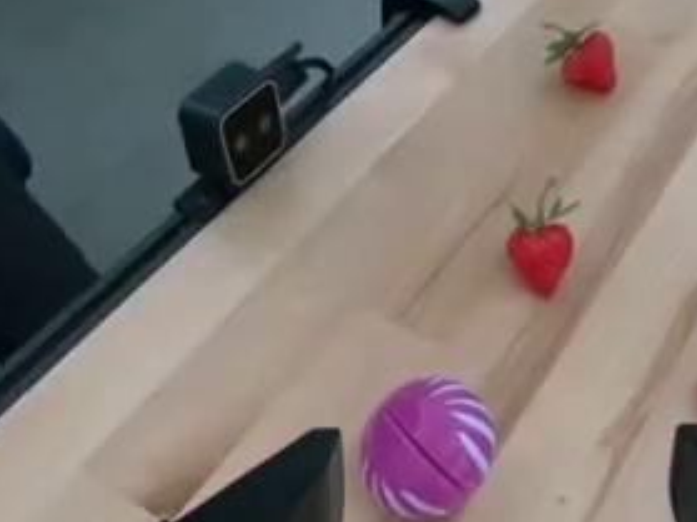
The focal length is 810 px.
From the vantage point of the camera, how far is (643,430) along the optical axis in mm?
338

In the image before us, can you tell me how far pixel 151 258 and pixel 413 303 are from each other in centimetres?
13.1

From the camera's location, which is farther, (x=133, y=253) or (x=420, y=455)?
(x=133, y=253)

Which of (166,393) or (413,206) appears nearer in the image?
(166,393)

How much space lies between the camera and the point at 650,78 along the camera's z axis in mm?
489

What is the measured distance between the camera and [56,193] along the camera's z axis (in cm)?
160.2

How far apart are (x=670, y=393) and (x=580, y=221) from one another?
0.11 metres

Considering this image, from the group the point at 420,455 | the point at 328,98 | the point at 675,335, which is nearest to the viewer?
the point at 420,455

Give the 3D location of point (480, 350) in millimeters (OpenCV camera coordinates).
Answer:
(62, 42, 367)

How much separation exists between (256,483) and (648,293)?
339mm

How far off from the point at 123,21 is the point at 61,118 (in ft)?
1.12

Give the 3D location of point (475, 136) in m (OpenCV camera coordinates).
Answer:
(0.073, -0.070, 0.458)

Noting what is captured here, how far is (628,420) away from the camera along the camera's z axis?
34.2 cm

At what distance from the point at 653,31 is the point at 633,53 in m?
0.03

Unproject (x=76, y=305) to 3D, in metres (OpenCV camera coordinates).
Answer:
(-0.125, 0.022, 0.388)

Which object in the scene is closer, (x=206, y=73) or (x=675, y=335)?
(x=675, y=335)

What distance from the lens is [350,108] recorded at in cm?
47.3

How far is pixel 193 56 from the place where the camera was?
1864mm

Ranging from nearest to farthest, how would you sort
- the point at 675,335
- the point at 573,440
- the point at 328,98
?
the point at 573,440 < the point at 675,335 < the point at 328,98

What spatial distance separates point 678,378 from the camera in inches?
13.93

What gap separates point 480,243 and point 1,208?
21.45 inches

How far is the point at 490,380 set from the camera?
35.7 centimetres

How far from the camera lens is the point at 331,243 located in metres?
0.41
